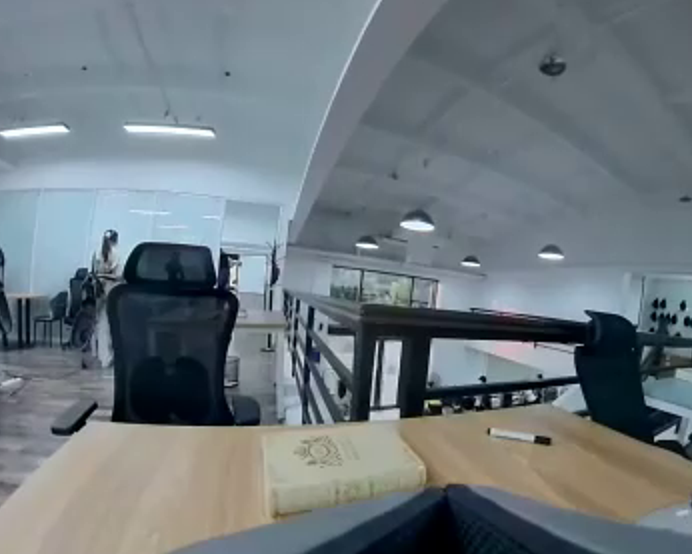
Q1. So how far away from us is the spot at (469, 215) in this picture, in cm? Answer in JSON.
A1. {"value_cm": 644.2}

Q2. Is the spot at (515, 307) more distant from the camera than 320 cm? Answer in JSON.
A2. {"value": true}

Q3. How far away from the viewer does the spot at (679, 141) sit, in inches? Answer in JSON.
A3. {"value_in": 93.0}

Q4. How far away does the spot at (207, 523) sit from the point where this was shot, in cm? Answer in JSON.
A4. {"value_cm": 30.4}

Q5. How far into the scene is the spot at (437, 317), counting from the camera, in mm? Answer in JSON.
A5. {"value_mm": 766}

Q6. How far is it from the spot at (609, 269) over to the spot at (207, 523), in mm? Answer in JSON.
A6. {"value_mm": 6791}

